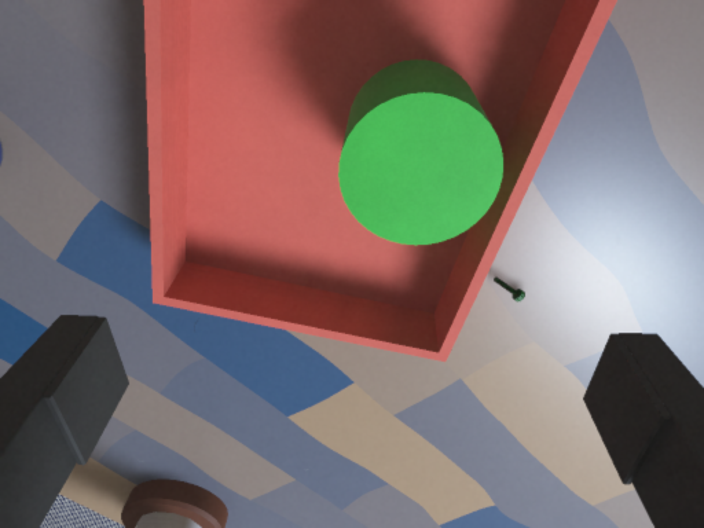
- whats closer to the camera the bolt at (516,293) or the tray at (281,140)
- The tray
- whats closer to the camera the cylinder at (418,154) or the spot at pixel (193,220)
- The cylinder at (418,154)
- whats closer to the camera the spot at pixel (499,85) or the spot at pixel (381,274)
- The spot at pixel (499,85)
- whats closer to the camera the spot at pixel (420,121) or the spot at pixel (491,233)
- The spot at pixel (420,121)
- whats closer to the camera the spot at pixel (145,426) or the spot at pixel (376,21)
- The spot at pixel (376,21)
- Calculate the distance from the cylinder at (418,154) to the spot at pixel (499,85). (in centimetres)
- Approximately 6.5 cm
